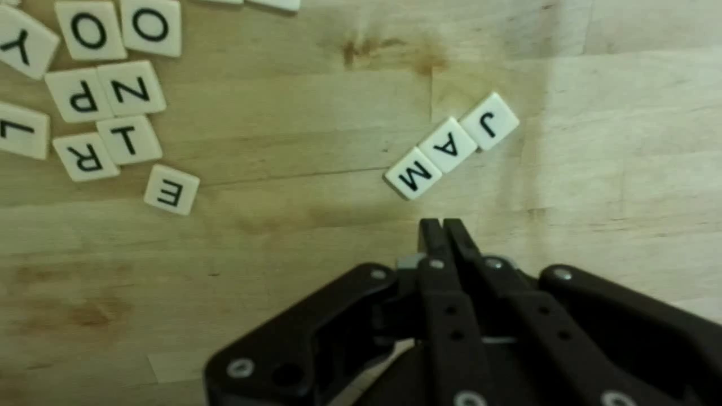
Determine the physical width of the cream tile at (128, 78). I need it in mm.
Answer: Around 20 mm across.
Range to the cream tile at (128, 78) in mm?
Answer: It's about 150 mm away.
